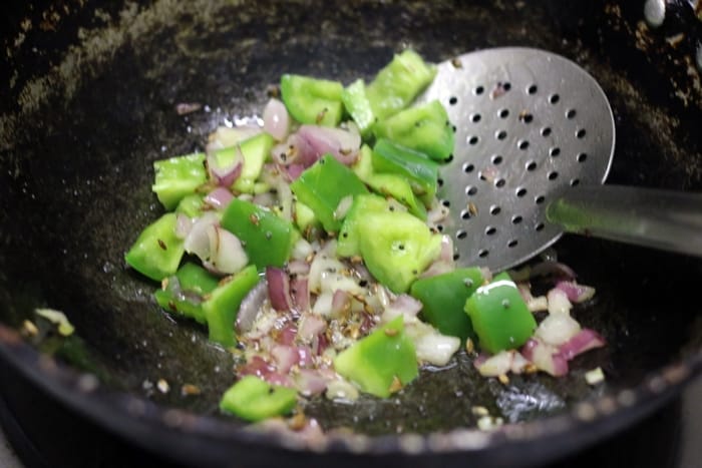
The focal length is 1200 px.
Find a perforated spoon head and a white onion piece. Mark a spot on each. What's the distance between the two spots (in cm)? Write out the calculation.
Perforated spoon head: pixel (517, 147), depth: about 50.1 cm
White onion piece: pixel (332, 142), depth: about 50.6 cm
Difference in the image plane: about 7.7 cm
Depth difference = 50.6 - 50.1 = 0.5 cm
Straight-line distance = sqrt(difference in the image plane^2 + depth difference^2) = sqrt(7.7^2 + 0.5^2) = 7.7 cm
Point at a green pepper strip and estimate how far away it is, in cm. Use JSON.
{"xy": [499, 315], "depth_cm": 44.6}
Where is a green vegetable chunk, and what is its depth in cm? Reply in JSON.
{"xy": [380, 360], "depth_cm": 43.8}
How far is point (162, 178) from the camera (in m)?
0.498
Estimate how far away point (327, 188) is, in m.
0.484
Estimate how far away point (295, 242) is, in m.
0.488
